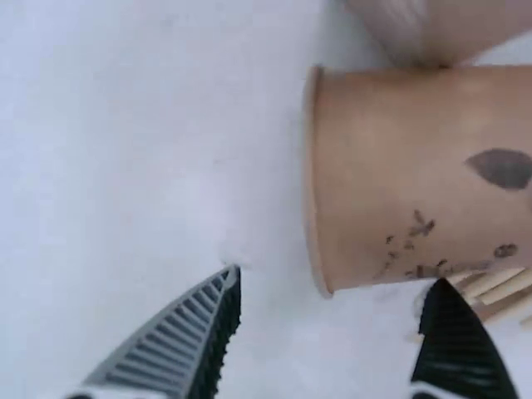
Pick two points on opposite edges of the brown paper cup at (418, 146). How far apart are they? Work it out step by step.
Physical size ≈ 5.8 cm
Edges: (418, 71), (419, 278)
Size in the image = √((419 - 418)² + (278 - 71)²) = 207 px
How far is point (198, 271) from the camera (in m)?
0.21
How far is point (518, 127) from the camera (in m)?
0.09
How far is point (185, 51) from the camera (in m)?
0.18
